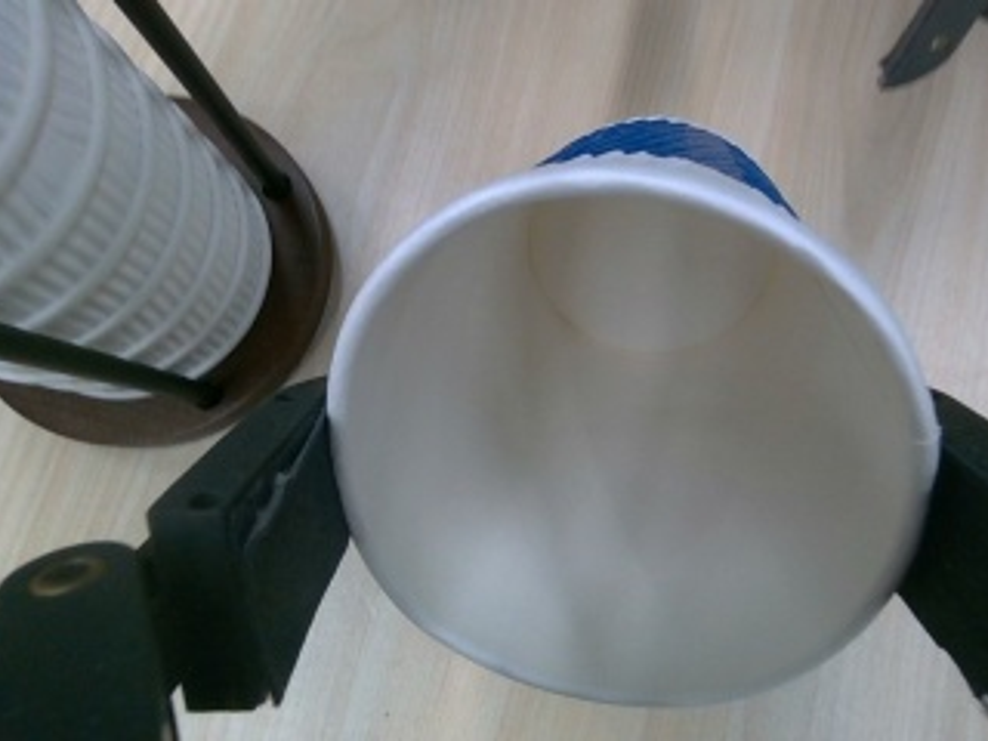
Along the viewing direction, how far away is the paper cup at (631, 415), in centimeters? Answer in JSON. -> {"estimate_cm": 13.0}
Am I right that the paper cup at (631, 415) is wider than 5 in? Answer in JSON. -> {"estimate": false}
